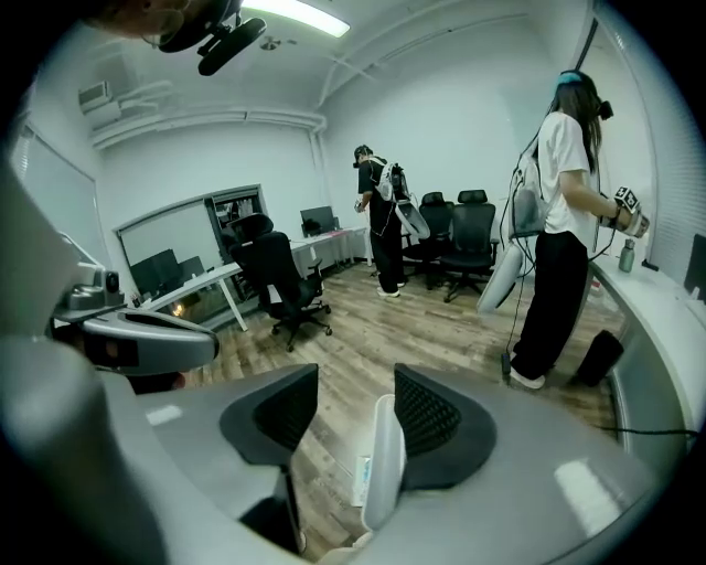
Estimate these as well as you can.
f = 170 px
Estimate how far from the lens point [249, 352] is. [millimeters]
1440

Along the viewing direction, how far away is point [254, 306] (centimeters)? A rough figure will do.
238

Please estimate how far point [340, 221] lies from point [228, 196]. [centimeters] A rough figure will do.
207

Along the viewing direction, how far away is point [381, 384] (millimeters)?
973

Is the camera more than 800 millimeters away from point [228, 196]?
Yep

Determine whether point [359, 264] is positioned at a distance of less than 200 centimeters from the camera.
Nope

